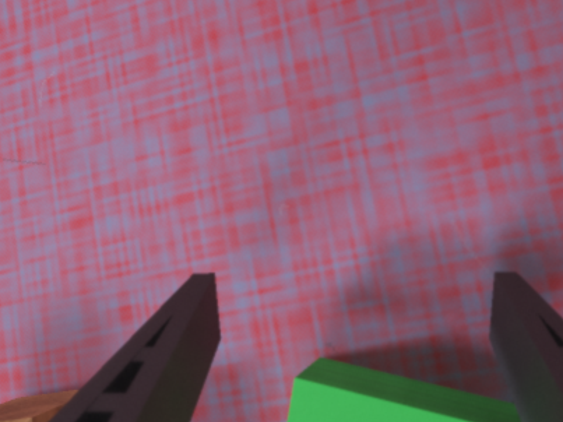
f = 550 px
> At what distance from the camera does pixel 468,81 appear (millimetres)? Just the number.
113
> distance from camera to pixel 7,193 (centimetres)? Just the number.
15.4
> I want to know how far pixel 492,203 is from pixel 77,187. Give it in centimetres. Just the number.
10.2
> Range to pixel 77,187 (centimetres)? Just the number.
14.6
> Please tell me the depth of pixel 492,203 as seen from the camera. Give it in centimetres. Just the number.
11.1
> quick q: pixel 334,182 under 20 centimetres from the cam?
Yes.
